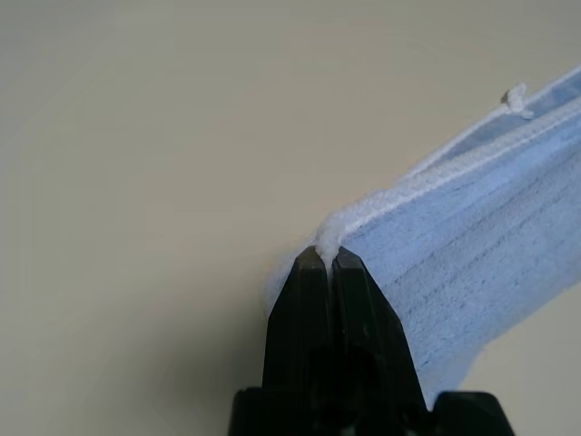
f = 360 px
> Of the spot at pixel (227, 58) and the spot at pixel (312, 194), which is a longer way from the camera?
the spot at pixel (227, 58)
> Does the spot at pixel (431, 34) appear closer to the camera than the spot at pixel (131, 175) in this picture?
no
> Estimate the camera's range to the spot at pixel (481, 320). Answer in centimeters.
around 16.7 cm
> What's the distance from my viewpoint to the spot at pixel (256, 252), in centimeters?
around 19.3 cm
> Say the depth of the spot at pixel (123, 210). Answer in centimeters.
around 20.5 cm
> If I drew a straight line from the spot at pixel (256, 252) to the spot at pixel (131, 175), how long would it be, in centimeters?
around 9.3 cm
